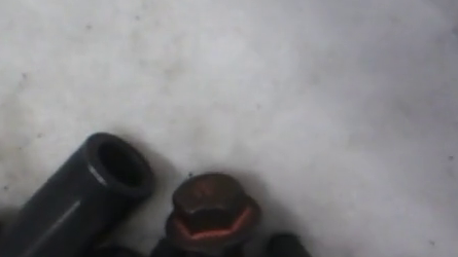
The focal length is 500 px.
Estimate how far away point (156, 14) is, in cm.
10.1
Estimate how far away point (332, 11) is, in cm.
9.7
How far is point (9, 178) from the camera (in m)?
0.12
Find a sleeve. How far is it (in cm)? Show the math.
Location: (79, 203)
Opposite edges: (44, 184), (99, 239)
Size in the image = √((99 - 44)² + (239 - 184)²) = 78 px
Actual size ≈ 1.6 cm
Depth = focal length · actual size / size in the image = 500 · 1.6 / 78 = 10.3 cm
